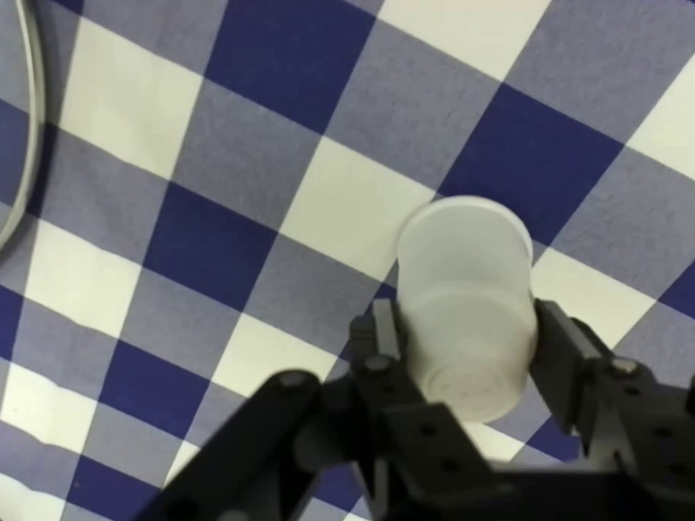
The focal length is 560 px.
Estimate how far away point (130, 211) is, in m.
0.215
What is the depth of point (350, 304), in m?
0.220
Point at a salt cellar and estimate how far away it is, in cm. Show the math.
Location: (465, 296)
Endpoints: (400, 314), (533, 306)
Apparent span = sqrt((533 - 400)^2 + (314 - 306)^2) = 133 px
True span: about 3.7 cm
Distance from the camera = focal length * true span / apparent span = 560 * 3.7 / 133 = 15.6 cm
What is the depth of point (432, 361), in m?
0.147
